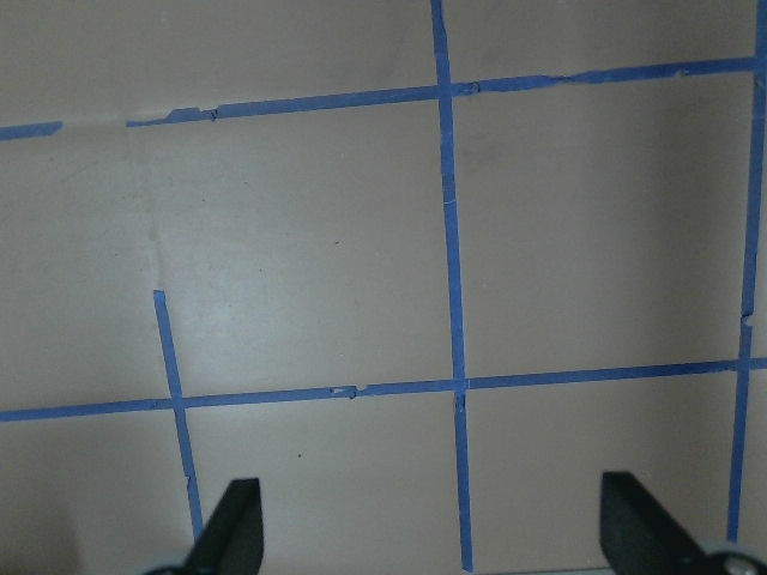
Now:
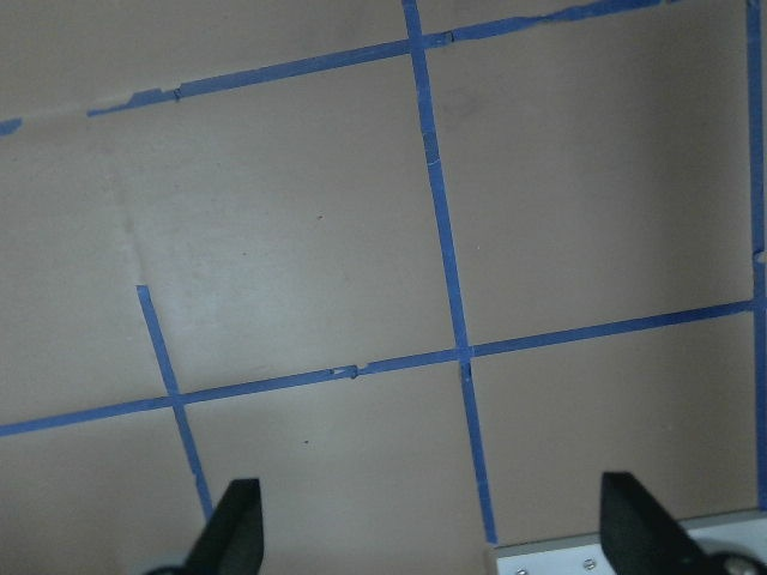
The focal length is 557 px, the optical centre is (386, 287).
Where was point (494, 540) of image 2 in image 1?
[470, 568]
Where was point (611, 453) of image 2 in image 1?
[592, 494]
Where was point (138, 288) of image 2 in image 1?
[155, 292]
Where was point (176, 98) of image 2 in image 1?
[213, 118]
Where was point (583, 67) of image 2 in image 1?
[597, 128]
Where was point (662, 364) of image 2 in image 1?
[647, 413]
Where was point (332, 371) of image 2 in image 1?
[332, 390]
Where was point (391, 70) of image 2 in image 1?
[418, 112]
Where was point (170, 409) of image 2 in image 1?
[171, 411]
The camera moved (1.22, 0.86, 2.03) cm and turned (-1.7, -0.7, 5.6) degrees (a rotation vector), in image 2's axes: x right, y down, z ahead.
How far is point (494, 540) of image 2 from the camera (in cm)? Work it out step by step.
Same point in image 1: (470, 568)
Lens distortion: small
With the camera's turn undone = (470, 568) rotated by (1.7, 0.7, -5.6) degrees = (502, 538)
Shift in x = 502 - 494 = 8 px, too small to triangulate
Depth: about 50.6 cm
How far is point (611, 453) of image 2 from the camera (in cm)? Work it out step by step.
Same point in image 1: (592, 494)
Lens distortion: small
With the camera's turn undone = (592, 494) rotated by (1.7, 0.7, -5.6) degrees = (616, 455)
Shift in x = 616 - 611 = 5 px, too small to triangulate
Depth: about 48.1 cm
